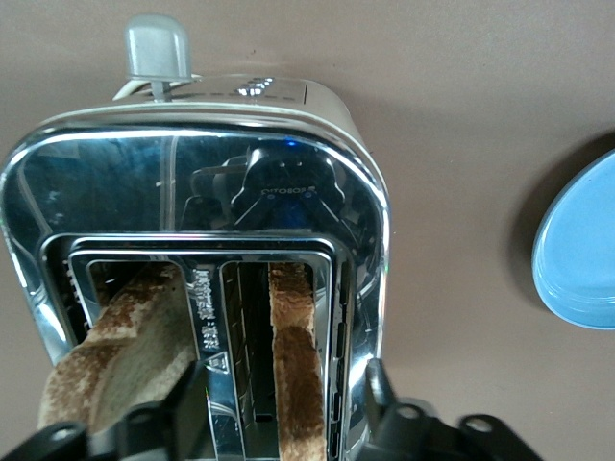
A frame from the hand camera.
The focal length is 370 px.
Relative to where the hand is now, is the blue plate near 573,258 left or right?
Right
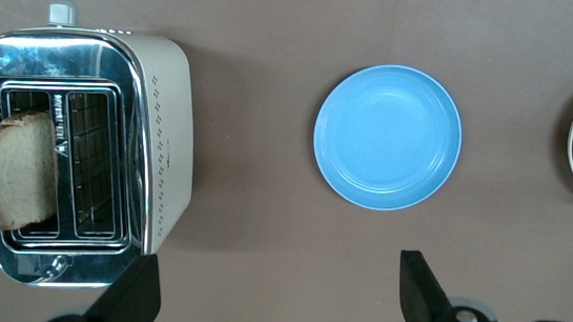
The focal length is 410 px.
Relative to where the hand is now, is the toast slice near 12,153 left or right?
Left
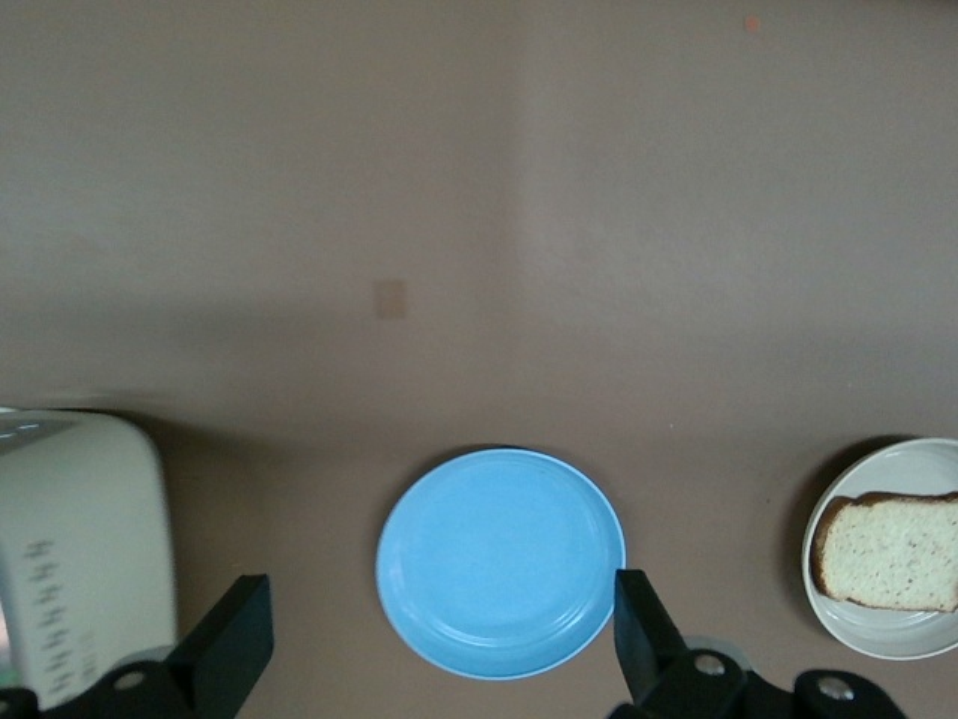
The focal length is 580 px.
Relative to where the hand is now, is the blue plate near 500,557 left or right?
Right
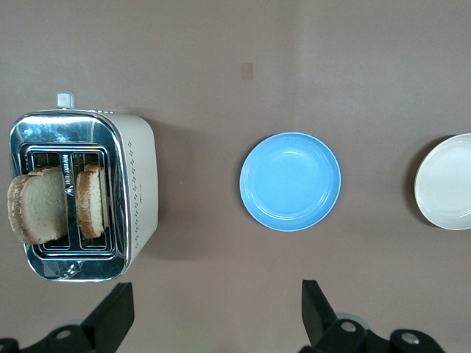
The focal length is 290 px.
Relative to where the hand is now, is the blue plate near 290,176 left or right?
Right
